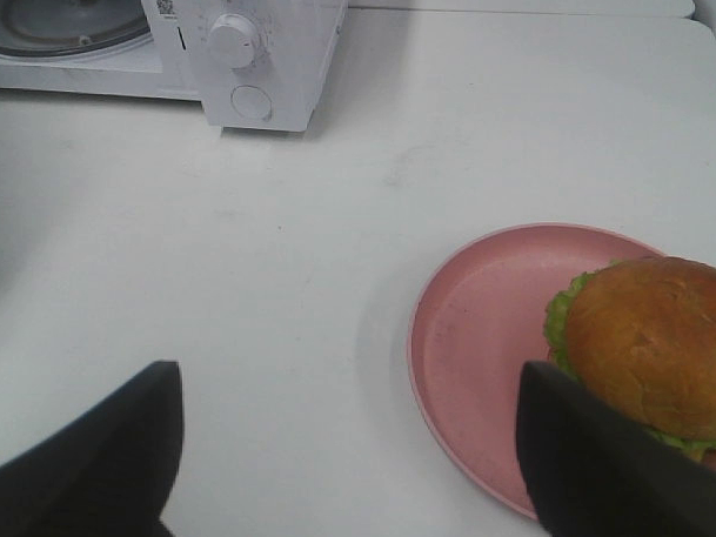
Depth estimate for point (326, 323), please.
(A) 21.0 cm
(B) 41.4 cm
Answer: B
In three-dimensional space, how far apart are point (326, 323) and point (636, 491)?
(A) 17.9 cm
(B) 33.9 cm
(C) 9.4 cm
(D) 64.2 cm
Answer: B
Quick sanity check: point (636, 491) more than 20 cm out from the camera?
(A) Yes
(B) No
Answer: B
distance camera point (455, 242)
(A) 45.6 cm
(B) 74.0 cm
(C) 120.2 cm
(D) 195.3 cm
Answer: A
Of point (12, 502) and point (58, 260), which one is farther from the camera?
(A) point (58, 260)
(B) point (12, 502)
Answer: A
